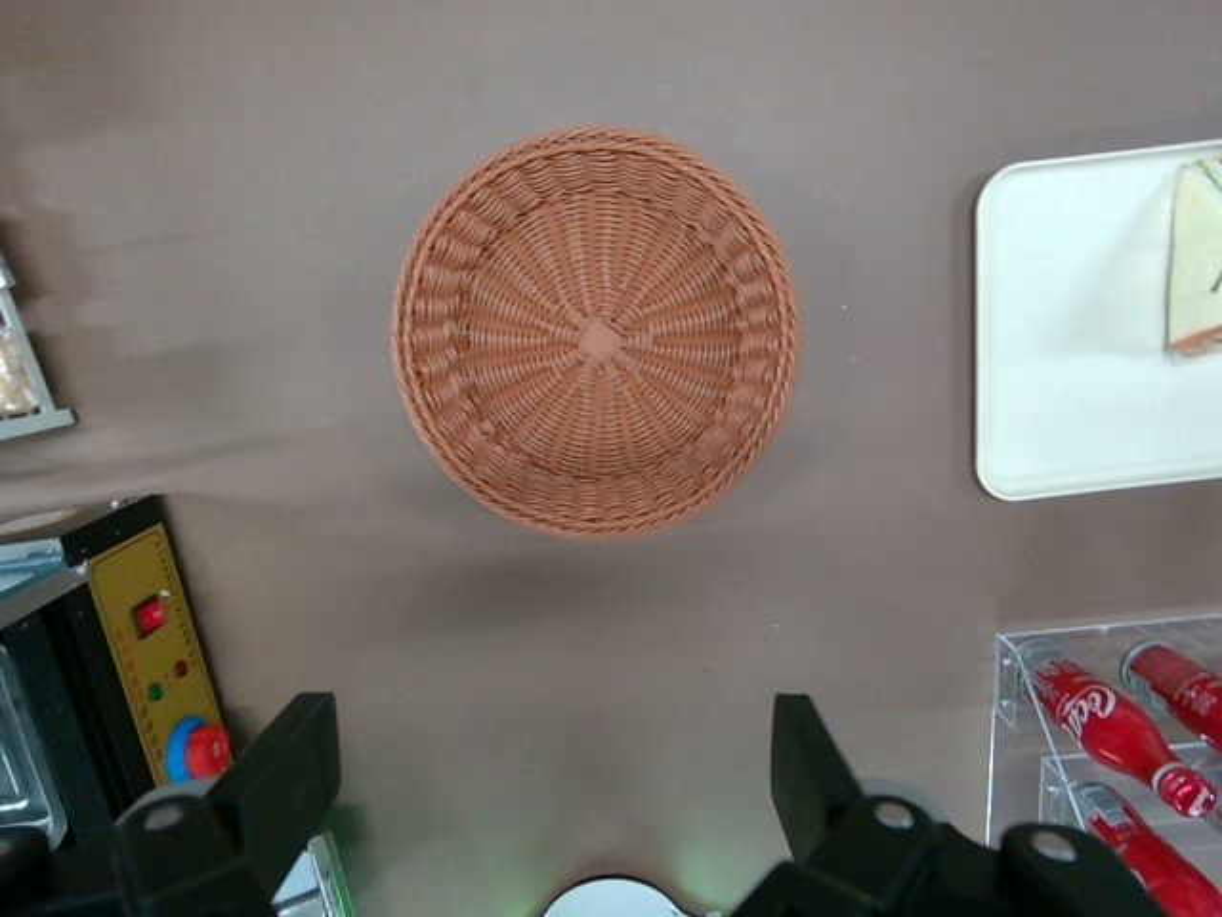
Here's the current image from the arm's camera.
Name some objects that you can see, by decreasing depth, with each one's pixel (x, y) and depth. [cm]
- clear plastic bin: [1033, 765], 67.8 cm
- red soda bottle: [1159, 677], 62.2 cm
- white rectangular tray: [1077, 388], 59.8 cm
- round wicker basket: [596, 329], 57.9 cm
- gray rack: [27, 407], 56.6 cm
- red soda bottle: [1112, 728], 53.7 cm
- red soda bottle: [1179, 887], 52.6 cm
- black and yellow oven: [107, 692], 51.7 cm

